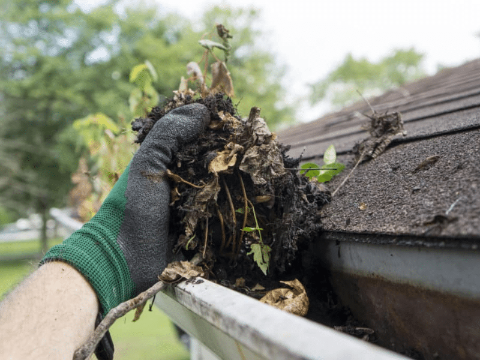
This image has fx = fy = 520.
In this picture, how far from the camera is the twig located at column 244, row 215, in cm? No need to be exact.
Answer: Around 44 centimeters.
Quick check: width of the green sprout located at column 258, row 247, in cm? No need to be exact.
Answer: Around 2 centimeters.
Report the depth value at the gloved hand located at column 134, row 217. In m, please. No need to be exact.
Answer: Around 0.44 meters.
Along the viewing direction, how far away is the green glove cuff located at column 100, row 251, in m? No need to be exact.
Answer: Around 0.43 meters.
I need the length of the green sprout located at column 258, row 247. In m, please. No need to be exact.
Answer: Around 0.06 meters.
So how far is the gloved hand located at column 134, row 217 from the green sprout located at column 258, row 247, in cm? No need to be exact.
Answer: Around 11 centimeters.
